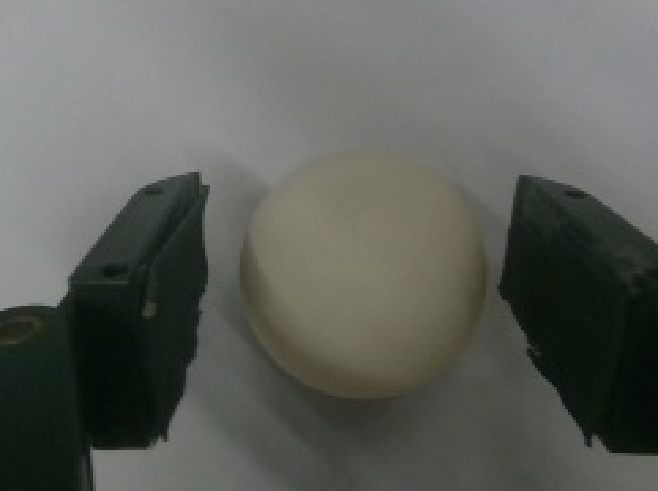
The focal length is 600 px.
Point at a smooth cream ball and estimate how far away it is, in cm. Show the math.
Position in the image: (375, 230)
Opposite edges: (241, 275), (484, 275)
Size in the image = 484 − 241 = 243 px
Real size ≈ 3.7 cm
Distance = focal length × real size ÷ size in the image = 600 × 3.7 ÷ 243 = 9.1 cm
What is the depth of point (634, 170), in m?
0.124
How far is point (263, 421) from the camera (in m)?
0.112
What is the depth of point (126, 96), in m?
0.127
